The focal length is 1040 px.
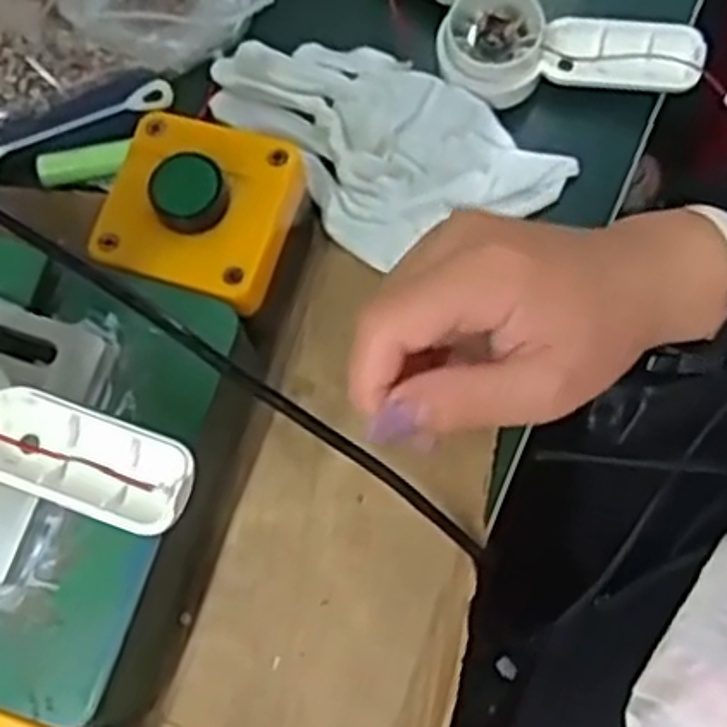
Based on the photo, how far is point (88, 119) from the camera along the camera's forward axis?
463 millimetres

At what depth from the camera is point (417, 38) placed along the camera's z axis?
47.8cm

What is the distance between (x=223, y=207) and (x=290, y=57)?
105 mm

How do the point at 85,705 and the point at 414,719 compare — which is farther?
the point at 414,719

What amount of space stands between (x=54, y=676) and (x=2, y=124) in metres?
0.250

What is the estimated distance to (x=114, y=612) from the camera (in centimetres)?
35.9

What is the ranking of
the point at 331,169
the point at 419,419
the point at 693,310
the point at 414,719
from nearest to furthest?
the point at 419,419, the point at 693,310, the point at 414,719, the point at 331,169

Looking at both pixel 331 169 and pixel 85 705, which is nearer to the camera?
pixel 85 705

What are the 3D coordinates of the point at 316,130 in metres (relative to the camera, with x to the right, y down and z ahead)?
(-0.021, -0.102, 0.467)

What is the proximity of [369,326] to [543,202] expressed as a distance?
164mm

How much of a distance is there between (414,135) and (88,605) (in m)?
0.241

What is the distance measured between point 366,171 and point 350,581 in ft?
0.573

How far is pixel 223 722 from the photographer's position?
0.400 m

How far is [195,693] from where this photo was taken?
1.320ft

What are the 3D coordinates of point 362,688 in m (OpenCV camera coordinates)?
(0.000, 0.128, 0.400)

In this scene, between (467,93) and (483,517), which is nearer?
(483,517)

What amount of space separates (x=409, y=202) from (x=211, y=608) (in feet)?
0.613

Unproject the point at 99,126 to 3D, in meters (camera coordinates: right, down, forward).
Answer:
(-0.117, -0.104, 0.468)

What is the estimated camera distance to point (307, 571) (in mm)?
416

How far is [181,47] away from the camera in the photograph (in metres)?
0.440

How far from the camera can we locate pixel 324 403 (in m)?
0.438

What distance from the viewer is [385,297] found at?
12.78 inches

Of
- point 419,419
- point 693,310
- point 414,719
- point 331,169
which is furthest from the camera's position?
point 331,169
